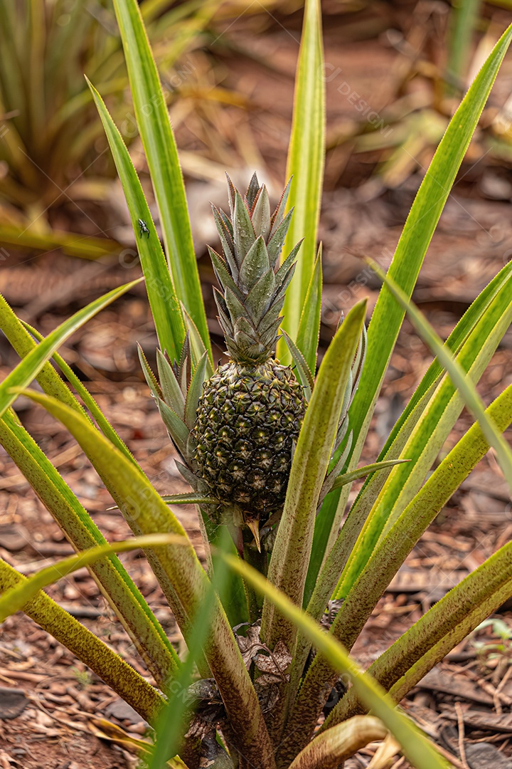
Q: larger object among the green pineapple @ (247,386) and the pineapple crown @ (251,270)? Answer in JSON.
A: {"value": "green pineapple"}
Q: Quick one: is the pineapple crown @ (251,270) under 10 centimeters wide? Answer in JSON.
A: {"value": true}
